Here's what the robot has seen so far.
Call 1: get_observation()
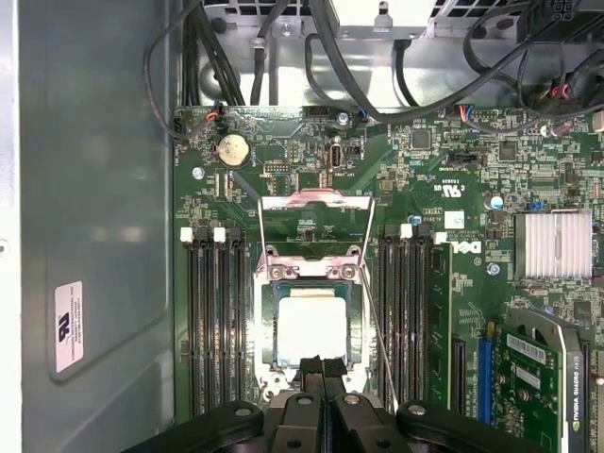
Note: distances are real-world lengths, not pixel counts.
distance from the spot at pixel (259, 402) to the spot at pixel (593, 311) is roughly 0.23 m
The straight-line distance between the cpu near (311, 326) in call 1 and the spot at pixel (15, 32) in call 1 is 0.20 m.
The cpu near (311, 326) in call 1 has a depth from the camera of 0.24 m.
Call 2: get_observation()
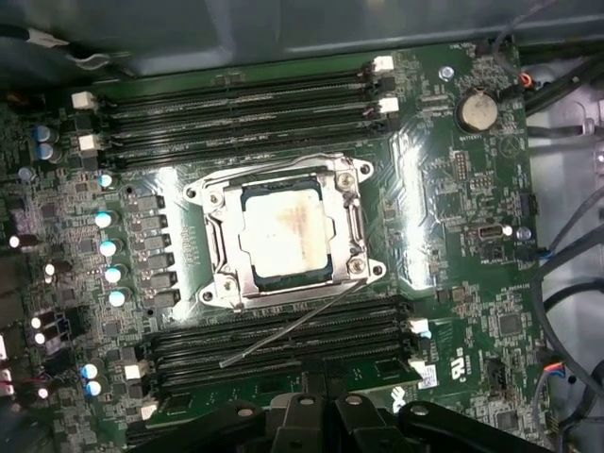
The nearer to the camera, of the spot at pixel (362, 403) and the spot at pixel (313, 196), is the spot at pixel (362, 403).
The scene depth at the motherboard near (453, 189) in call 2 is 0.21 m.
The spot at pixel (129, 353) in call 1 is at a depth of 0.19 m.
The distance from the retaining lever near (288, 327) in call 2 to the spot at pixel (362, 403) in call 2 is 0.10 m.
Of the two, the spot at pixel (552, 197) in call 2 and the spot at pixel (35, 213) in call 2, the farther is the spot at pixel (552, 197) in call 2.
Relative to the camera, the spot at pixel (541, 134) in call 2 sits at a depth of 0.23 m.
